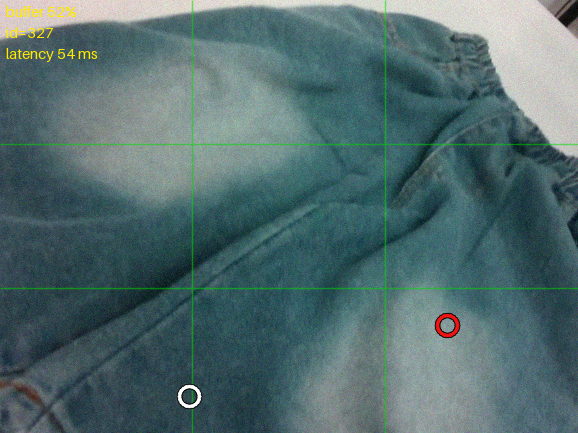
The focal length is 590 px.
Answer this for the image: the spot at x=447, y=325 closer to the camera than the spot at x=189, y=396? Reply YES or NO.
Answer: NO
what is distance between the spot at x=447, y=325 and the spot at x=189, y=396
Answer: about 16.2 cm
